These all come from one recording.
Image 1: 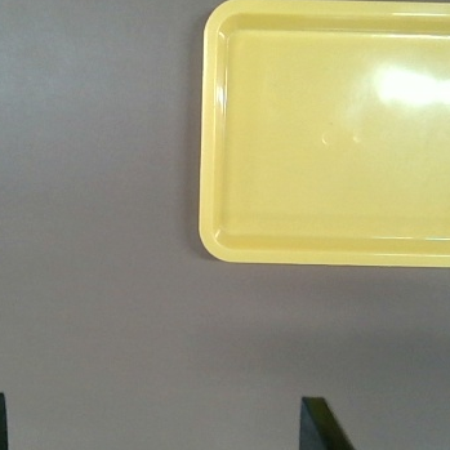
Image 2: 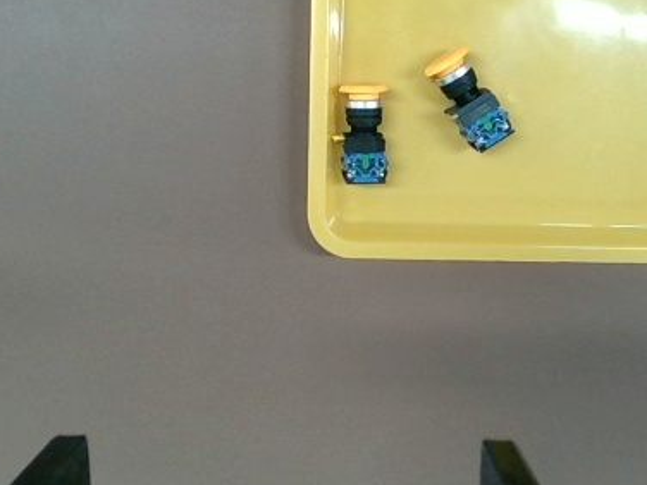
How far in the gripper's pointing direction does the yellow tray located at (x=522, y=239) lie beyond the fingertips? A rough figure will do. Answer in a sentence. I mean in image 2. The gripper's remaining advance to be level with the yellow tray located at (x=522, y=239) is 40 cm.
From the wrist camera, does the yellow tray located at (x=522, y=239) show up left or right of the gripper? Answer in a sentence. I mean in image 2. Relative to the gripper, the yellow tray located at (x=522, y=239) is on the right.
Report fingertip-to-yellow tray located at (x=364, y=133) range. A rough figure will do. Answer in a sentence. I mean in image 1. The gap between the jaw tips and the yellow tray located at (x=364, y=133) is about 45 cm.
